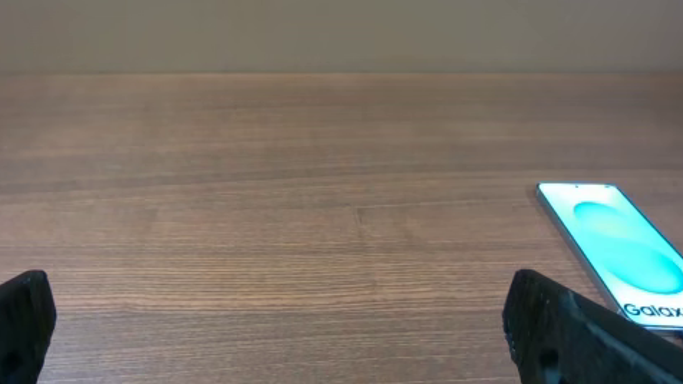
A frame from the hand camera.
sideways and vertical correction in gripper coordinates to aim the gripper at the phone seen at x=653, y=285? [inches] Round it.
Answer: Right by 10 inches and down by 6 inches
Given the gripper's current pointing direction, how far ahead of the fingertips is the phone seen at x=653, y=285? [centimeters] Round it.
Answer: ~16 centimeters
